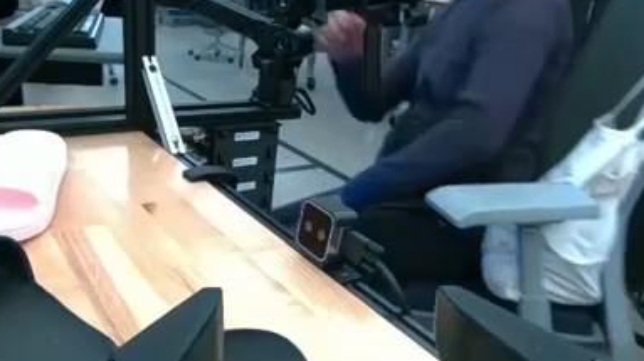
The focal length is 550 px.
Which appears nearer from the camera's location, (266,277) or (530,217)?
(266,277)

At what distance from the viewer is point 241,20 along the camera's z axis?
2.941 feet

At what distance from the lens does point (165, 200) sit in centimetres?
56.1

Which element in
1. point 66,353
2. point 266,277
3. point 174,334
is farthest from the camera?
point 266,277

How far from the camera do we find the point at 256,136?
2.971 feet

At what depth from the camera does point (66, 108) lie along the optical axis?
31.10 inches

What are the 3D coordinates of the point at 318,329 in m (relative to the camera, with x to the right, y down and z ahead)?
(-0.003, 0.105, 0.377)

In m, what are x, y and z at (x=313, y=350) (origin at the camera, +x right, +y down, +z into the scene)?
(-0.006, 0.113, 0.357)

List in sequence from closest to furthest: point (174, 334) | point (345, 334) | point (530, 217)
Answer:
point (174, 334) → point (345, 334) → point (530, 217)

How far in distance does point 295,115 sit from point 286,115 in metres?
0.02

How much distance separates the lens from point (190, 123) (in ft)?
2.73

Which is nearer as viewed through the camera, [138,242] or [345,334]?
[345,334]

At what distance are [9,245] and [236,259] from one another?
17.9 cm

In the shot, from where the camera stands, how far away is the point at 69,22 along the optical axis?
2.234ft

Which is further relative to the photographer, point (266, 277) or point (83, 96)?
point (83, 96)

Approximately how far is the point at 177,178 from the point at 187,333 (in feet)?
1.84

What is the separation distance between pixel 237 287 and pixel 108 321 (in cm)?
10.2

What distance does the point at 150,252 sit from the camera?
0.46 m

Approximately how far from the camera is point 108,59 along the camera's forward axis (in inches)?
37.67

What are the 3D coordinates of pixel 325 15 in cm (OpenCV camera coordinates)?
(0.2, -25.7, 86.8)

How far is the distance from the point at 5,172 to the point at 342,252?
1.066 ft

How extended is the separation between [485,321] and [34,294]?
1.107 feet

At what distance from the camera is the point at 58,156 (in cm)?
56.4
